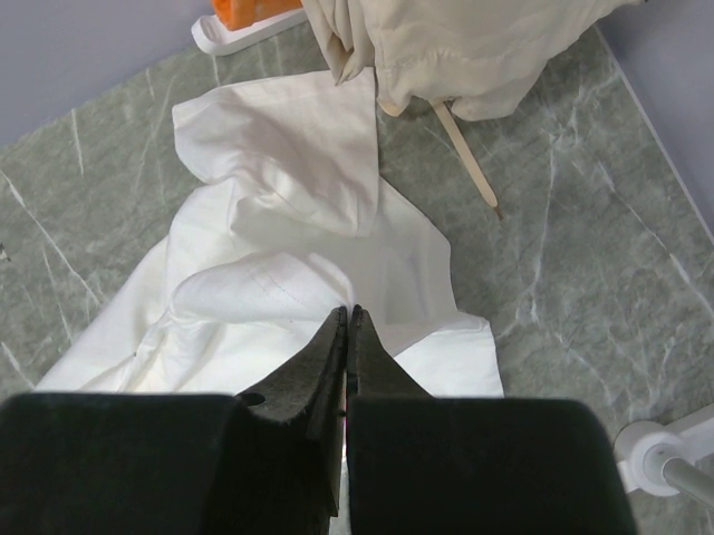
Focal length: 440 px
Work out how far the surface at (449, 358) is from the camera's viewpoint. Roughly is fine. Spell it out. Forty centimetres
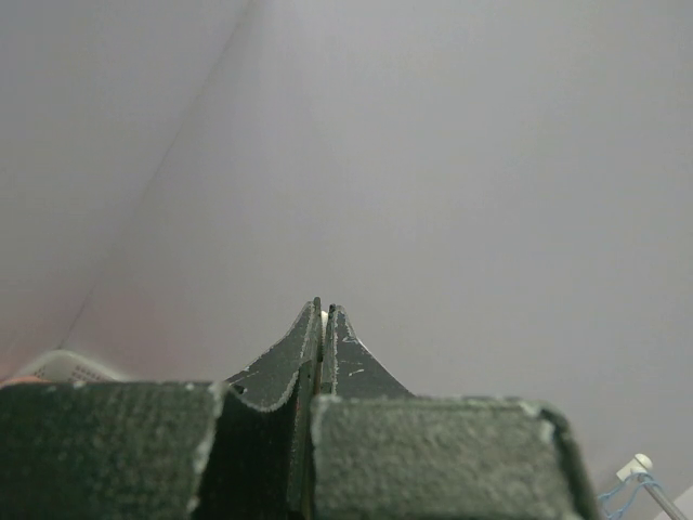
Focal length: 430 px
Work out how far the surface at (219, 264) is from the camera's viewpoint. Roughly is fine. Spell it out. Seventy-six centimetres
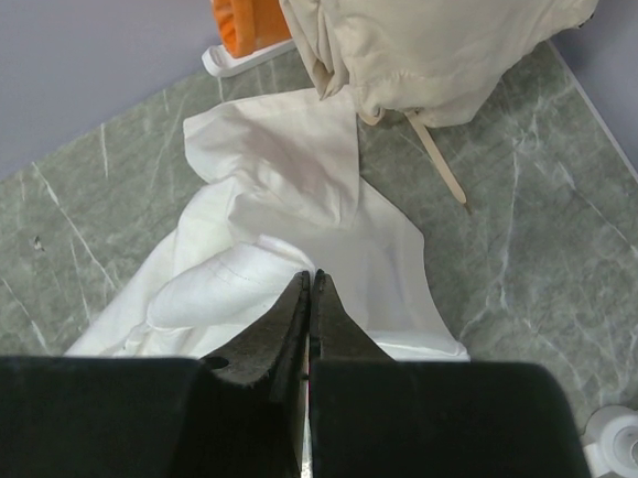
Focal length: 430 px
Work out how far the surface at (406, 229) is from the camera's viewpoint. Roughly is fine. Spell it out. Forty-five centimetres
